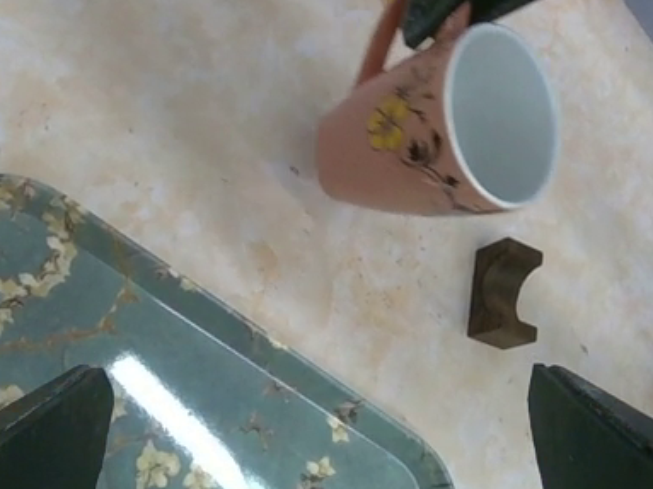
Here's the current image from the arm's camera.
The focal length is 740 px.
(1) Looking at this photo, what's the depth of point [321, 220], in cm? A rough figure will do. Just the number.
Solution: 42
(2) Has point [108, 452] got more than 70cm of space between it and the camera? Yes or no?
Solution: no
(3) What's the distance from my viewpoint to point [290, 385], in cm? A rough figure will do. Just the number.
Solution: 38
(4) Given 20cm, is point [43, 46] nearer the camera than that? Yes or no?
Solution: no
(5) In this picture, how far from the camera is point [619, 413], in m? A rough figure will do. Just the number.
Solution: 0.11
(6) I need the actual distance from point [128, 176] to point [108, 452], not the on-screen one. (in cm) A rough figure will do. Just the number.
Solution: 14
